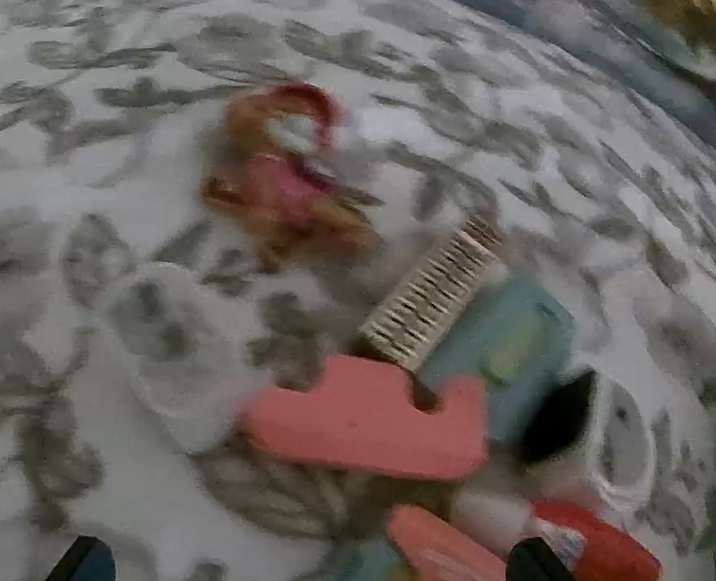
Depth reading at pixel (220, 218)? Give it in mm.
186 millimeters
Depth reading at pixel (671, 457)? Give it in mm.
182 millimeters
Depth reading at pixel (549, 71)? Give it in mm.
327 millimeters
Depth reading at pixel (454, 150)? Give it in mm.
239 millimeters
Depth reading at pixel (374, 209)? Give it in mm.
206 millimeters
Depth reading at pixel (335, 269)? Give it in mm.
185 millimeters
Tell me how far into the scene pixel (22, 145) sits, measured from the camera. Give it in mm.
188 millimeters
